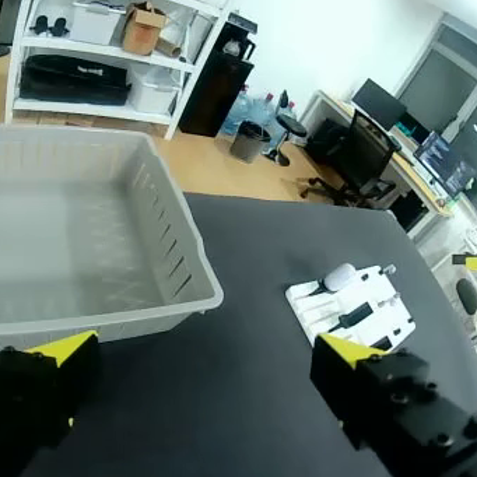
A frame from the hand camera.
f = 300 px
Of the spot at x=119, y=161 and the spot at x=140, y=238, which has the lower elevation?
The spot at x=140, y=238 is lower.
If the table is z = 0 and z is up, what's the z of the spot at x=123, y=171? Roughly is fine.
It's 2 cm up.
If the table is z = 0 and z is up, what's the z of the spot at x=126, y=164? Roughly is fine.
Its height is 3 cm.
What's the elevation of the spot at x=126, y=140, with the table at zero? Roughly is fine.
Its height is 7 cm.
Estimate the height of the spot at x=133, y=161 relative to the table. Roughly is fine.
Its height is 4 cm.
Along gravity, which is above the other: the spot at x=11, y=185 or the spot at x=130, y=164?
It's the spot at x=130, y=164.
